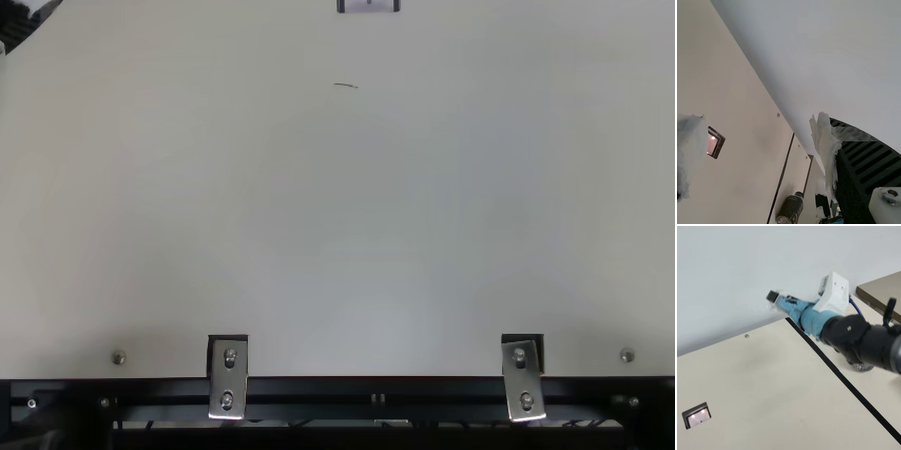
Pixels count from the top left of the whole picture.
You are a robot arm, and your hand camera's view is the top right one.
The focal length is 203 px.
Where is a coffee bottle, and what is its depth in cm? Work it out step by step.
Location: (791, 211)
Edge pixels: (781, 205), (799, 214)
Size in pixels = √((799 - 781)² + (214 - 205)²) = 20 px
Real size ≈ 7.7 cm
Depth = focal length · real size / size in pixels = 203 · 7.7 / 20 = 78.2 cm
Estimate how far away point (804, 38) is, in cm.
46.2
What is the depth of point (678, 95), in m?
0.350
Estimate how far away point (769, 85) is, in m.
0.652
